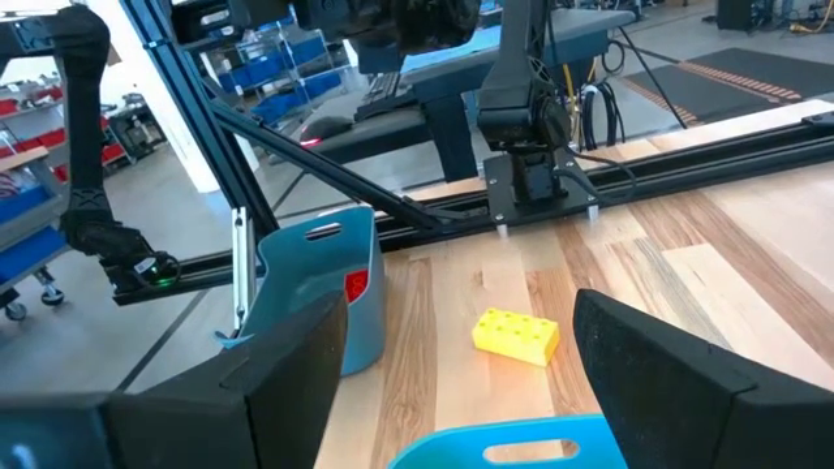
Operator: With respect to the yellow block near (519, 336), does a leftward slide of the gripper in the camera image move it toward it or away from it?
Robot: Away from it
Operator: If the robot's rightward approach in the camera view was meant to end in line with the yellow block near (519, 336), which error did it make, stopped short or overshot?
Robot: Stopped short
